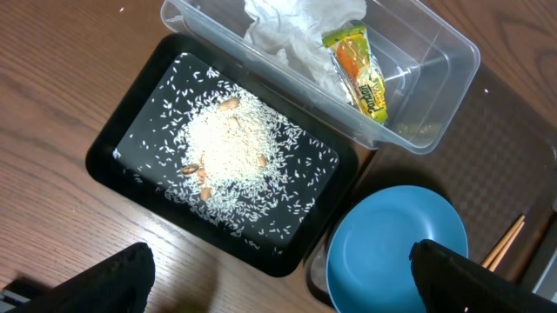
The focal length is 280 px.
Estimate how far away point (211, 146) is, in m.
0.35
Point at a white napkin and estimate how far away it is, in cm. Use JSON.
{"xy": [289, 27], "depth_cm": 33.5}
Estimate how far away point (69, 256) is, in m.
0.34
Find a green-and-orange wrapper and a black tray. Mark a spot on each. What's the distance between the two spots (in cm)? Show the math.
Green-and-orange wrapper: at (354, 60), depth ≈ 33.8 cm
Black tray: at (107, 169), depth ≈ 33.5 cm
Difference across the image ≈ 32.3 cm
Depth difference = 33.8 − 33.5 = 0.3 cm
Distance = √(difference across the image² + depth difference²) = √(32.3² + 0.3²) = 32.3 cm
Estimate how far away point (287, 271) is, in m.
0.37
